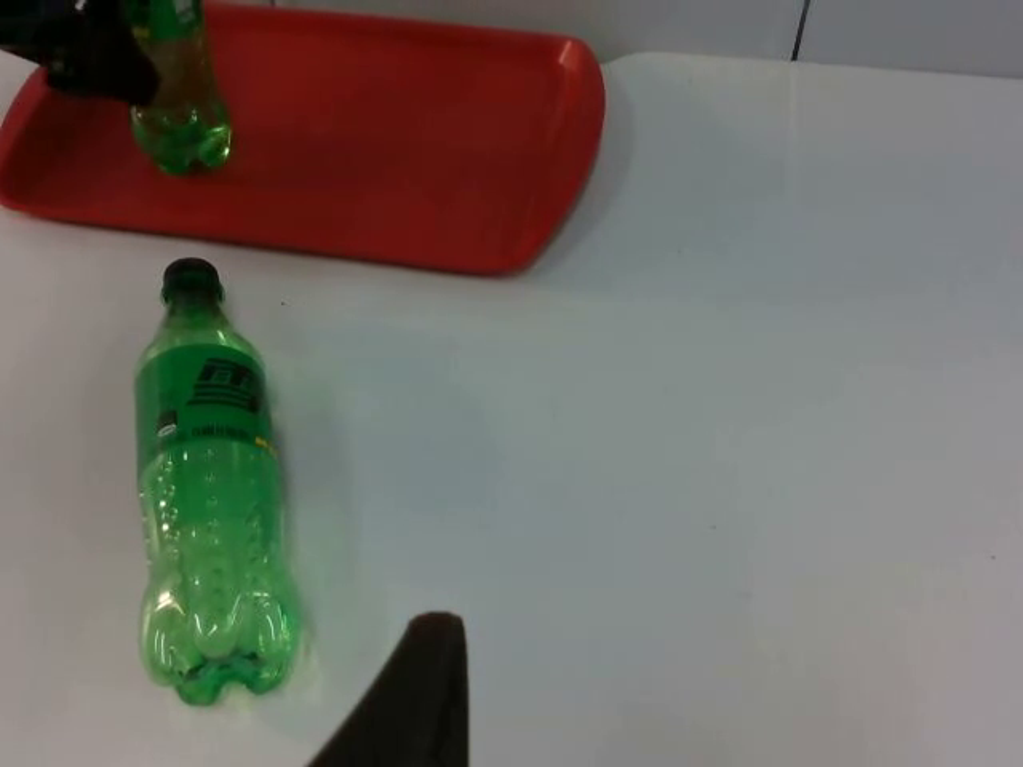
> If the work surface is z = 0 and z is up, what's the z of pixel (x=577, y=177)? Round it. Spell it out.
Two centimetres
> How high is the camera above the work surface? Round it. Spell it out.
Thirty-nine centimetres
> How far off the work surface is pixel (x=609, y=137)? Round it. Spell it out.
Zero centimetres
